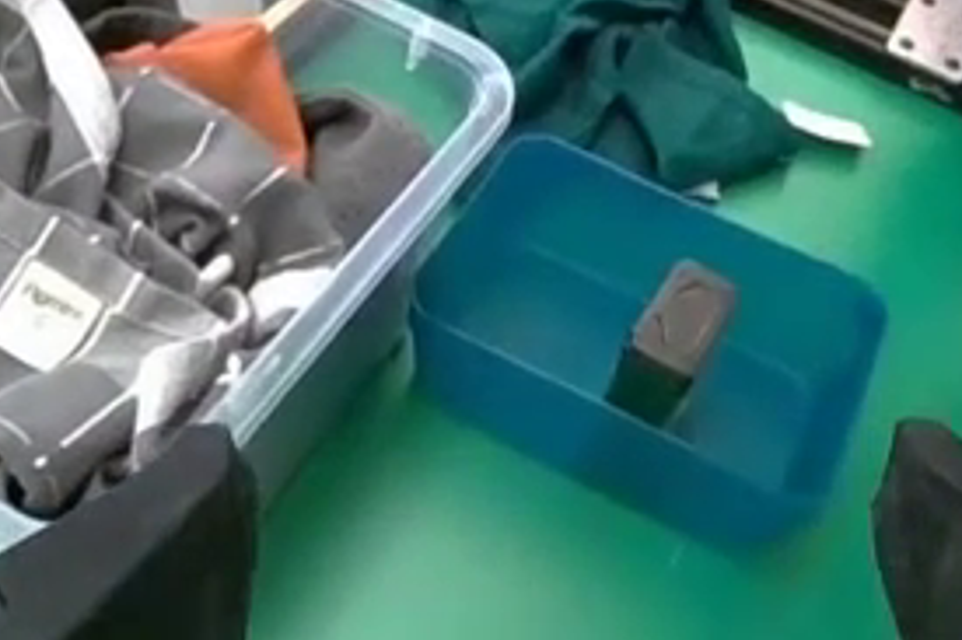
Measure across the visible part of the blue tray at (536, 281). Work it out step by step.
Actual size ≈ 13.7 cm
Opposite edges: (579, 478), (703, 208)
Size in the image = √((703 − 579)² + (478 − 208)²) = 297 px
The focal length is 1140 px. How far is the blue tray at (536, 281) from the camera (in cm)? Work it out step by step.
Distance = focal length × actual size ÷ size in the image = 1140 × 13.7 ÷ 297 = 52.6 cm
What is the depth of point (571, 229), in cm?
55.7
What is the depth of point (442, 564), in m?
0.464
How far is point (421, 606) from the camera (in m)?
0.452
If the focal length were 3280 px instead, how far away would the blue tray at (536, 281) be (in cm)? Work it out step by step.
Distance = focal length × actual size ÷ size in the image = 3280 × 13.7 ÷ 297 = 151.3 cm
